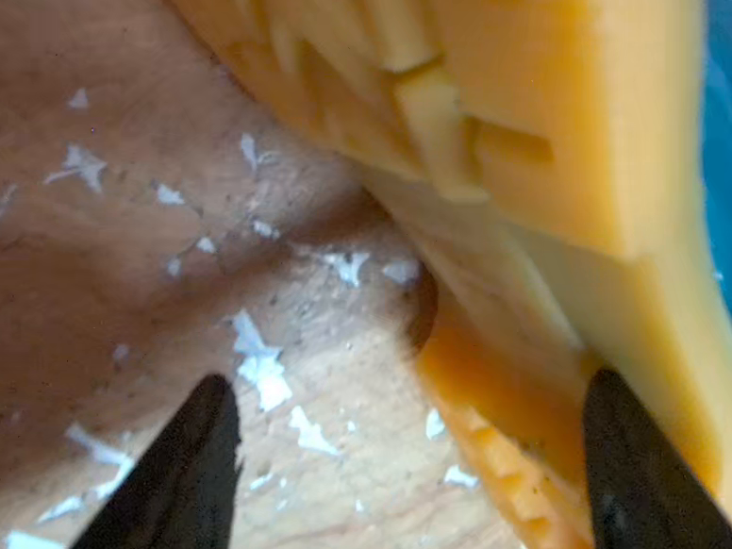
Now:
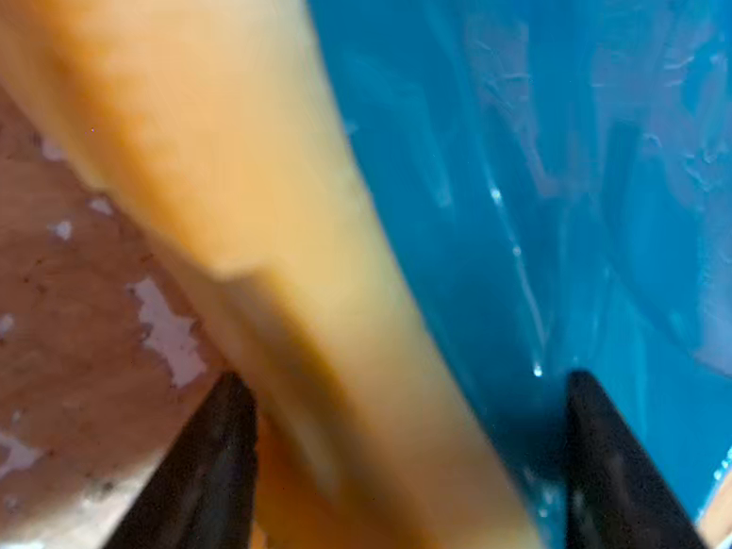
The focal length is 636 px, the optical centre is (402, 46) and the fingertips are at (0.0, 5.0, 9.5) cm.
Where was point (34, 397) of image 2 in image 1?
[142, 419]
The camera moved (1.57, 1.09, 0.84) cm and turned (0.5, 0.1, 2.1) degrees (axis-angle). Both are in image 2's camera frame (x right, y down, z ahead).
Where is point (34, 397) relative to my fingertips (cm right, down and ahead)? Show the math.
In image 1: (142, 419)
Lens distortion: small
Without the rotation = (142, 419) rotated by (-0.5, -0.1, -2.1) degrees = (153, 436)
Parallax in x = 153 - 34 = 119 px
Pixels from centre = 153 - 402 = -249 px
Depth = (focal length * move right - pixels from centre * move ahead) / parallax = (636 * 1.57 - (-249) * 0.84) / 119 = (998.52 - (-209.16)) / 119 = 1207.68 / 119 = 10.1 cm
Right of the camera: about -5.8 cm
Down from the camera: about 5.2 cm
From the fingertips = (right, down, depth) - fingertips = (-5.8, 5.2, 10.1) - (0.0, 5.0, 9.5) = (-5.8, 0.2, 0.6) cm
Would closing now pinch that exact spot? no
